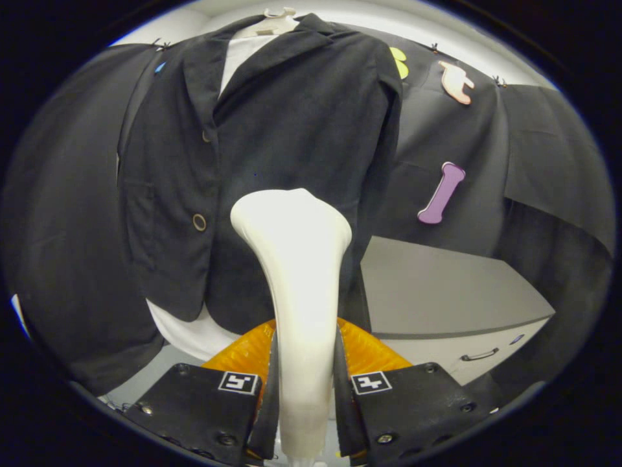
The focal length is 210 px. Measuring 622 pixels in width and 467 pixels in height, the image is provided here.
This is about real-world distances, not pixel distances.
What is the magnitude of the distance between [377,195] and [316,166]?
108 mm

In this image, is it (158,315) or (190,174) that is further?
(158,315)

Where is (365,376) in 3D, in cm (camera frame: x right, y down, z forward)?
(2.1, 6.3, 6.0)

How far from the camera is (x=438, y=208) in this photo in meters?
0.704

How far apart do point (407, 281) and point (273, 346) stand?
0.277 meters

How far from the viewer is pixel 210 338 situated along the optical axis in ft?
0.949

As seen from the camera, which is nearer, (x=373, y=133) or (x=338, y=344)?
(x=338, y=344)

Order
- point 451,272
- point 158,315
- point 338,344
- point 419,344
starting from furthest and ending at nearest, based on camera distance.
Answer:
point 451,272 → point 158,315 → point 419,344 → point 338,344

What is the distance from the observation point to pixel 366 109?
21.1 cm

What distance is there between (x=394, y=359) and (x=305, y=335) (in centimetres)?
5.0

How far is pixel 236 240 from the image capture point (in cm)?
23.3

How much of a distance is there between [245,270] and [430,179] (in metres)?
0.721

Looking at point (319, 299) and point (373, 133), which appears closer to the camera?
point (319, 299)

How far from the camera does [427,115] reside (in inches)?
21.67

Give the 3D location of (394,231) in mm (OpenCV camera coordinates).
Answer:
(317, -8, 754)

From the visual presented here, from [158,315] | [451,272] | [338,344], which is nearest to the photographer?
[338,344]

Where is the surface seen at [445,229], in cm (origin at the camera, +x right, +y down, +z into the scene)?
(55.8, -2.2, 73.8)

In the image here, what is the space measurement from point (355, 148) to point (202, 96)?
8.74 inches

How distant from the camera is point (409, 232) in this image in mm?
755

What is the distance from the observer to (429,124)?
0.566m

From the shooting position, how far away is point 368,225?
30.1 centimetres

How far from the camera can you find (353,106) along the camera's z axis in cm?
20.6

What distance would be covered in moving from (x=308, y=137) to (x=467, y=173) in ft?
2.523
